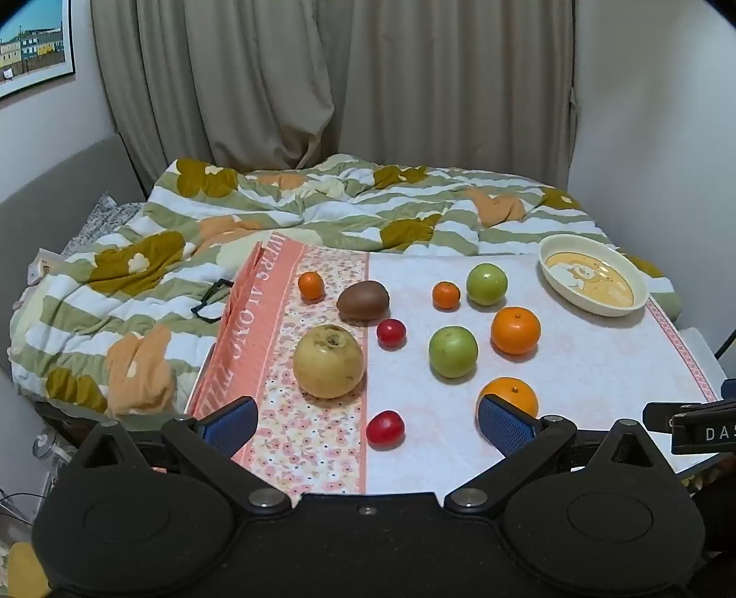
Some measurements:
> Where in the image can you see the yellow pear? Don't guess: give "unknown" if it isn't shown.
328,361
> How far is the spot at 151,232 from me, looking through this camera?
0.939m, roughly.
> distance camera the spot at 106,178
It's 1.091m away.
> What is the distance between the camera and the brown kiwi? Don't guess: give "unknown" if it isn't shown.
0.405m, roughly.
